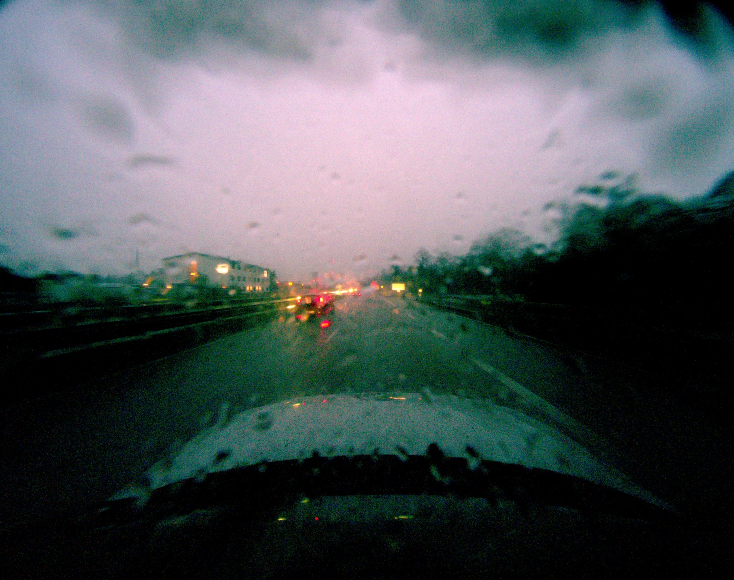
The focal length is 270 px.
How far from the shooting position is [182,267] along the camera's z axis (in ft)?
222

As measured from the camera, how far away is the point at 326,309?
1282 cm

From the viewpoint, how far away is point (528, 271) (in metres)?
24.8

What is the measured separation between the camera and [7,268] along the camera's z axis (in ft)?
85.8

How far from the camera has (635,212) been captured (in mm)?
18612

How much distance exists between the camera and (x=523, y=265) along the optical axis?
24.3 metres

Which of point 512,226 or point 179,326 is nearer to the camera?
point 179,326

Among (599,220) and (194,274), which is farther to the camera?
(194,274)

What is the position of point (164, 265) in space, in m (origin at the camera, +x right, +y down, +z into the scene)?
(-50.80, -5.58, 67.12)

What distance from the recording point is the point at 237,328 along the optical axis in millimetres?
11419

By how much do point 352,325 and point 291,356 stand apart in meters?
5.14

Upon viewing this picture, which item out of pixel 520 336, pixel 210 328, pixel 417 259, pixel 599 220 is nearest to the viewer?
pixel 520 336

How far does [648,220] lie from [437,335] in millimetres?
20283

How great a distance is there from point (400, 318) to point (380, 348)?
197 feet

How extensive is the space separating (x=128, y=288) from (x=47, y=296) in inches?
383

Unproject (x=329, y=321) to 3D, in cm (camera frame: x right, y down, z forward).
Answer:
(-197, 151, 1278)

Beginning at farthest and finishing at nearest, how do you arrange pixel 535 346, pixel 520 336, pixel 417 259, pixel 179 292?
pixel 417 259 → pixel 179 292 → pixel 520 336 → pixel 535 346

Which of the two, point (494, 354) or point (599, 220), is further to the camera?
point (599, 220)

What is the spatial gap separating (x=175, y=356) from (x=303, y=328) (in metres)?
6.00

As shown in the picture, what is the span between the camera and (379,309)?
67079 mm

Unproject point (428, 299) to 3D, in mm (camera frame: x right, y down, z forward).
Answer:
(14517, 2828, 71167)

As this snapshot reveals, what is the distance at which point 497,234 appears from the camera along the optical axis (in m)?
32.6

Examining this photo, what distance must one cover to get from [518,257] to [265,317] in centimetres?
3400
